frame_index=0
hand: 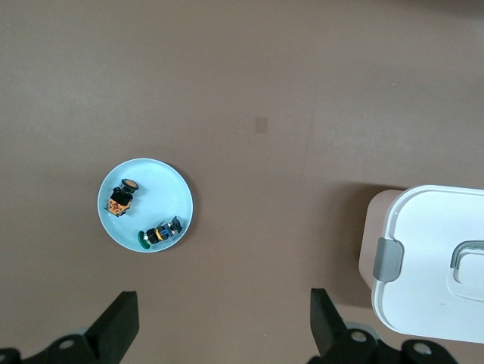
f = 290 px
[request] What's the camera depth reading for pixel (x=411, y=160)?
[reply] Its depth is about 56.9cm.
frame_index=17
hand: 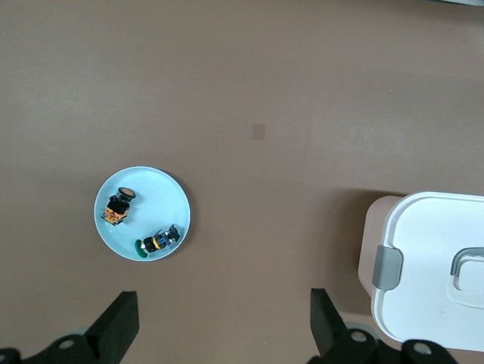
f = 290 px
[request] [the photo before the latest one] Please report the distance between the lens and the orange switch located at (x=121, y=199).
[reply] 55.4cm or so.
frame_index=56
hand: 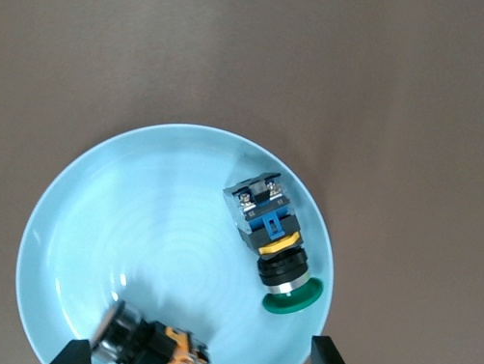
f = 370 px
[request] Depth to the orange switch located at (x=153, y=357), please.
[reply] Somewhere near 20.5cm.
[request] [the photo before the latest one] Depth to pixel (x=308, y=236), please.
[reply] Maybe 58.3cm.
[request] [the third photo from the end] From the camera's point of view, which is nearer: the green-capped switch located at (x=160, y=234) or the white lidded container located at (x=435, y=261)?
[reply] The white lidded container is the nearer one.
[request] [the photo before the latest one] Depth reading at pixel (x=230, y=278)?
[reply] 59.2cm from the camera.
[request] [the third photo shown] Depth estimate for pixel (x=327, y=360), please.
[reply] About 12.5cm.
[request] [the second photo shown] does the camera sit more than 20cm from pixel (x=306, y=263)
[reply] Yes
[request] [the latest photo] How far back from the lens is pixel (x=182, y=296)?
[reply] 23.3cm from the camera.
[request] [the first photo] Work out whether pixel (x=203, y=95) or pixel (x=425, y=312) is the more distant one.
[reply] Looks like pixel (x=203, y=95).
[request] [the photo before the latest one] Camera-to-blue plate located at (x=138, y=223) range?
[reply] 58.0cm, roughly.
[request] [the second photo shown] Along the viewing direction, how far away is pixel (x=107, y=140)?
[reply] It's about 56.3cm away.
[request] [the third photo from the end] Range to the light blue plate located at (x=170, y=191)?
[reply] It's 57.8cm away.
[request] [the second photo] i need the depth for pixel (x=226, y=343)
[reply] Close to 60.7cm.
